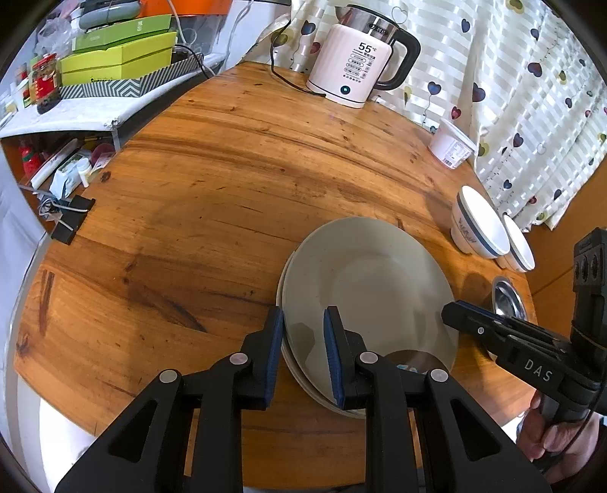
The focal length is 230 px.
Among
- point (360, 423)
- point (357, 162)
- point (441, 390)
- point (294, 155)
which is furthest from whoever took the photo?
point (357, 162)

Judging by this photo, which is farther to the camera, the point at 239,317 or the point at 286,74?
the point at 286,74

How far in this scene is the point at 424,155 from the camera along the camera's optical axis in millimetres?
422

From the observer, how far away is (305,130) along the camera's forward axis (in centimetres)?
30.1

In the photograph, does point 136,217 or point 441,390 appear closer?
point 441,390

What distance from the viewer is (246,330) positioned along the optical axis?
0.146 meters

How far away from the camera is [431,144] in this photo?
44.7 centimetres

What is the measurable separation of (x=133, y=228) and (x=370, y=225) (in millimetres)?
194

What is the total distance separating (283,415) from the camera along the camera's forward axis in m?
0.122

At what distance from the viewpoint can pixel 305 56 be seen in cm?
46.1

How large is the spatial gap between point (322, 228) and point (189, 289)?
103 millimetres

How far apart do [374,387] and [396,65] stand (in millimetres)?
675

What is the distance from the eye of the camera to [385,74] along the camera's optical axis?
445mm

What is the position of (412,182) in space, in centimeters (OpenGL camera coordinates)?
(17.4, 11.1, -32.3)

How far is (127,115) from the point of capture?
23.5cm

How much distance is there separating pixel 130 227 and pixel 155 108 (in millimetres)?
332

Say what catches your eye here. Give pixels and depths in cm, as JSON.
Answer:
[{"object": "pale electric kettle", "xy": [350, 63], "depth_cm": 34.0}]

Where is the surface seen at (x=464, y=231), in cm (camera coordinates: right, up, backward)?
(20.4, 2.8, -24.0)
